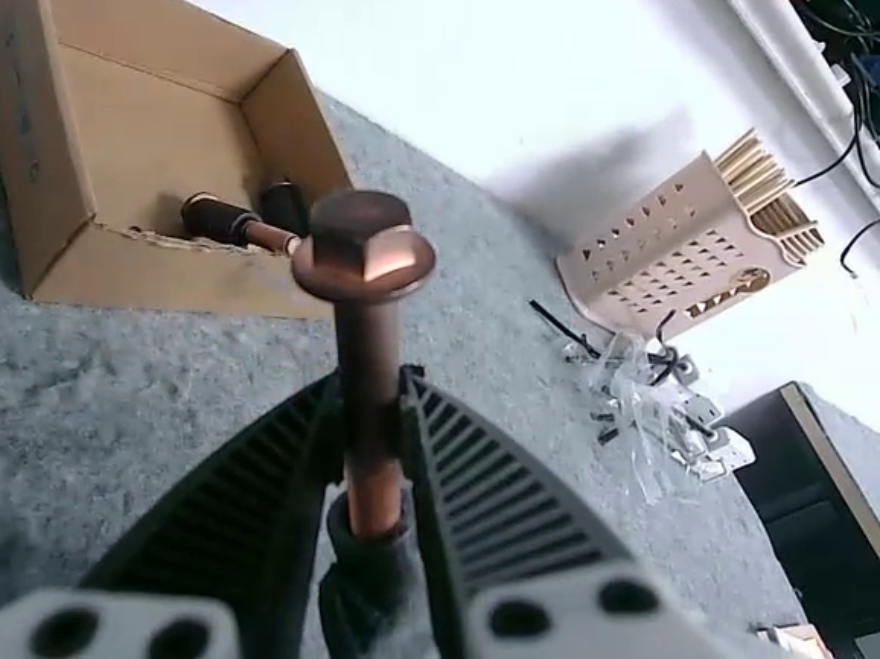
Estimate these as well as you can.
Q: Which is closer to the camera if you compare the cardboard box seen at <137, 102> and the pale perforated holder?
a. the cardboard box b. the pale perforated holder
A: a
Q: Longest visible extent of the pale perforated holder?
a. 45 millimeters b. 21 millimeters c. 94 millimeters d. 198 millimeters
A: d
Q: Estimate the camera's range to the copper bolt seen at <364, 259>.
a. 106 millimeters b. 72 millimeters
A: a
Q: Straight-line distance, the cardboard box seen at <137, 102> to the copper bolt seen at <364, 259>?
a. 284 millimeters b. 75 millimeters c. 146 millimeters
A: a
